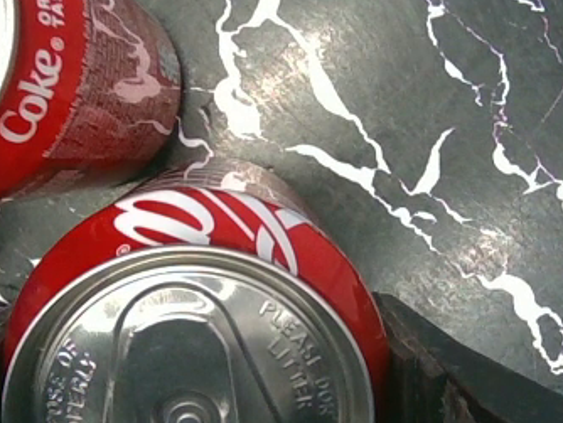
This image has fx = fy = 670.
Camera-to-spot at (x=543, y=418) range? Answer: 78 mm
Am I right that the spot at (x=214, y=385) is closer to the camera than the spot at (x=474, y=9), or not? Reply YES or NO. Answer: YES
I need to know if the spot at (x=245, y=113) is closer than 100 mm to the camera. Reply YES or NO. Answer: NO
At what distance from the camera does the spot at (x=540, y=307) appear? Answer: 215 mm
